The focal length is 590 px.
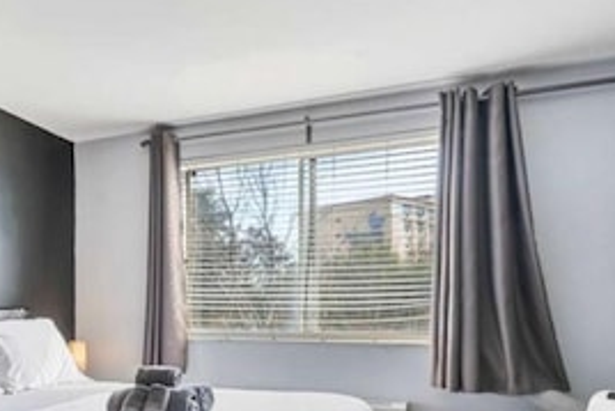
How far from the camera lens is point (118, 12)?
8.88 ft

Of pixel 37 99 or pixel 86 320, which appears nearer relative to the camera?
pixel 37 99

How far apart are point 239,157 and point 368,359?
5.30 feet

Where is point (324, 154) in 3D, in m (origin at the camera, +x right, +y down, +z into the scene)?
(0.06, -0.30, 4.15)

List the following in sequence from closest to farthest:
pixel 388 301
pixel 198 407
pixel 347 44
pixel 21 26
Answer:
pixel 198 407, pixel 21 26, pixel 347 44, pixel 388 301

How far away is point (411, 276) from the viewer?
153 inches

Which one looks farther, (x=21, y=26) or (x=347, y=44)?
(x=347, y=44)

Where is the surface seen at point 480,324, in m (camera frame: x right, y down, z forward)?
(0.91, 0.69, 3.58)

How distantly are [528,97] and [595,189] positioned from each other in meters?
0.62

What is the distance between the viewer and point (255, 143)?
168 inches

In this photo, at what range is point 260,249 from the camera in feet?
13.6

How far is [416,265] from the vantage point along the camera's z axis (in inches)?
154

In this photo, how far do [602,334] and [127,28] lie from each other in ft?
9.68

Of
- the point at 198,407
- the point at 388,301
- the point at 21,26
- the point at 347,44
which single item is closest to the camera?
the point at 198,407

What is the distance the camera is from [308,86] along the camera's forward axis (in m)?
3.80

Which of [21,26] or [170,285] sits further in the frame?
[170,285]

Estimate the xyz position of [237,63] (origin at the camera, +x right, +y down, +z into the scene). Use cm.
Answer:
(-41, -74, 338)

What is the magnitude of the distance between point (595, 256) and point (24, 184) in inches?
137

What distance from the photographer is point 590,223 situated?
3.75 metres

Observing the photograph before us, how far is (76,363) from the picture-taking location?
3611mm

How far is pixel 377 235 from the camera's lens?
13.1 feet

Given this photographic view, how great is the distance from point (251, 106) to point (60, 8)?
1.65 meters

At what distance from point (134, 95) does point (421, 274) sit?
207cm
